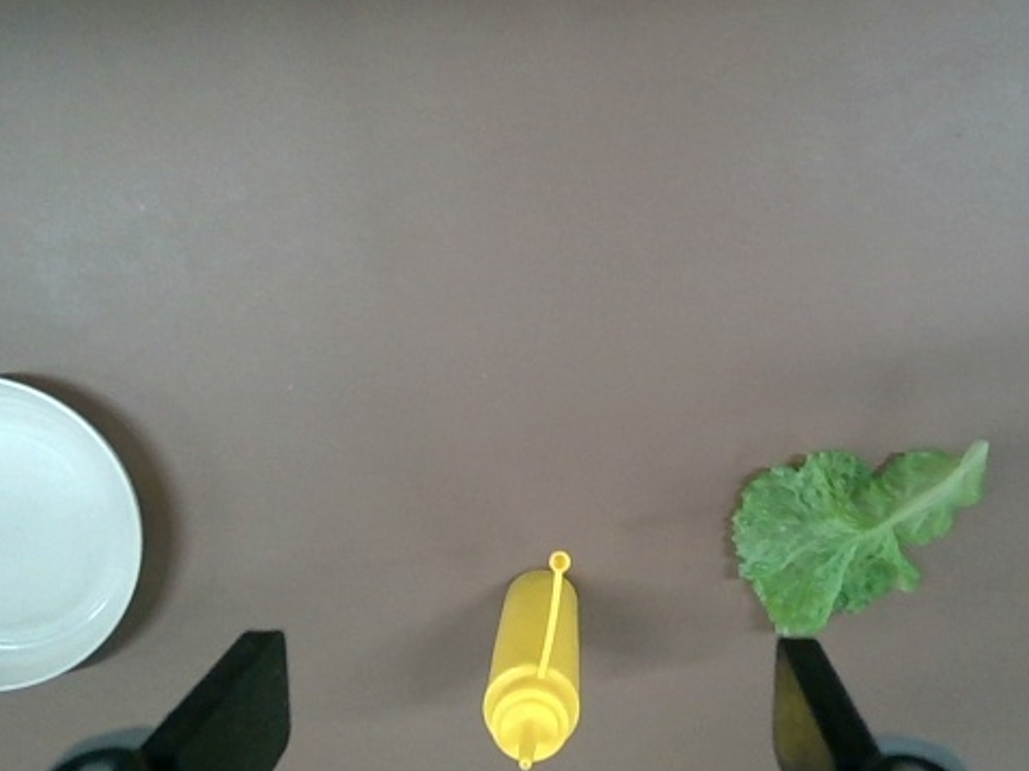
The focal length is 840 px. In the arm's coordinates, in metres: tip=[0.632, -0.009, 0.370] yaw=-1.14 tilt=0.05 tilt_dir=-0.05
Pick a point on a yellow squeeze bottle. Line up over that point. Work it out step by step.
Yellow squeeze bottle: at (532, 670)
Where the gripper would land: (556, 406)
Gap right in the image ≈ -0.012 m
Gap up in the image ≈ -0.115 m
Image right, in the arm's axes = (cos(yaw), sin(yaw)) = (cos(-1.14), sin(-1.14)) = (0.418, -0.909)
Image up, in the arm's axes = (-sin(yaw), cos(yaw)) = (0.909, 0.418)
Move = gap right × image right + gap up × image up = -0.012 × (0.418, -0.909) + (-0.115) × (0.909, 0.418) = (-0.110, -0.037) m
New position = tip + move = (0.632, -0.009) + (-0.110, -0.037) = (0.522, -0.046) m
Distance to move = √((-0.110)² + (-0.037)²) = 0.116 m
Lined up to begin with (within 0.02 m)? 0.116 ≥ 0.02, so no
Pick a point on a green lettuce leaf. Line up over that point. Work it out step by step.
Green lettuce leaf: at (844, 528)
Where the gripper would land: (556, 406)
Gap right in the image ≈ 0.183 m
Gap up in the image ≈ -0.079 m
Image right, in the arm's axes = (cos(yaw), sin(yaw)) = (cos(-1.14), sin(-1.14)) = (0.418, -0.909)
Image up, in the arm's axes = (-sin(yaw), cos(yaw)) = (0.909, 0.418)
Move = gap right × image right + gap up × image up = 0.183 × (0.418, -0.909) + (-0.079) × (0.909, 0.418) = (0.005, -0.199) m
New position = tip + move = (0.632, -0.009) + (0.005, -0.199) = (0.637, -0.208) m
Distance to move = √(0.005² + (-0.199)²) = 0.199 m
Lined up to begin with (within 0.02 m)? 0.199 ≥ 0.02, so no
